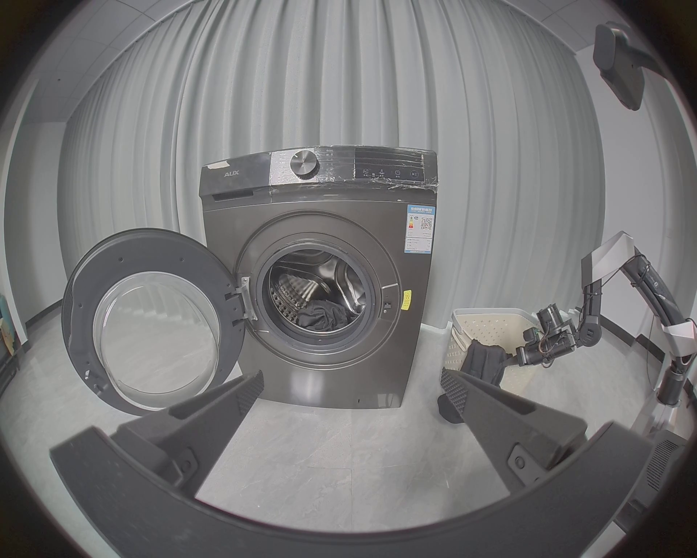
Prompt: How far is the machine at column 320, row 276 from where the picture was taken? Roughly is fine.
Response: 77 centimetres

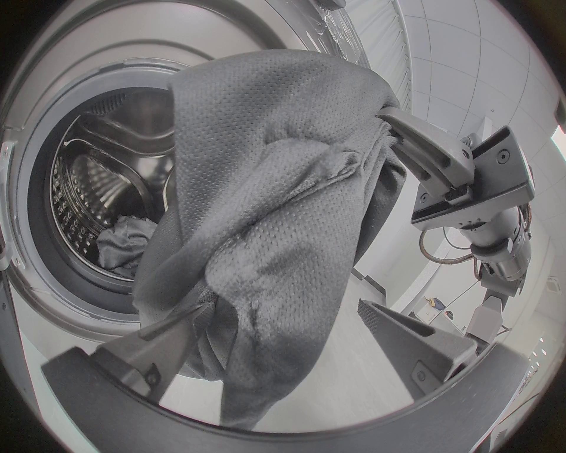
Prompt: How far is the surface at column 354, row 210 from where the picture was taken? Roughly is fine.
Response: 6 centimetres

